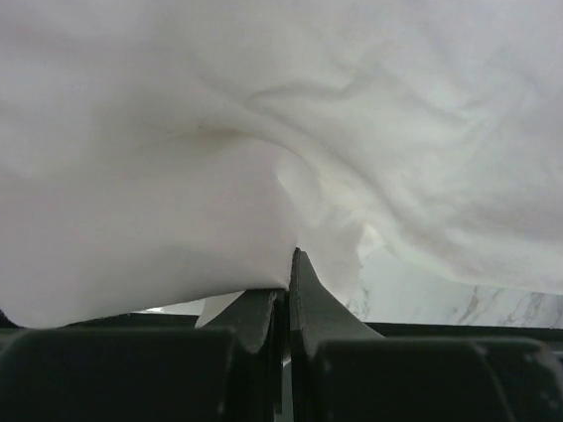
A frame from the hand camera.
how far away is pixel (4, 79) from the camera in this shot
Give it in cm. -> 14.8 centimeters
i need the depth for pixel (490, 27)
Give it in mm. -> 217 millimeters
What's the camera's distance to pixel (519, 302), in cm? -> 38.7 centimeters
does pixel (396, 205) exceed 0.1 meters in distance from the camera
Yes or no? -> yes
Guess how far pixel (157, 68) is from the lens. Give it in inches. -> 6.5 inches
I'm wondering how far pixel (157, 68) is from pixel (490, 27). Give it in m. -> 0.184 meters
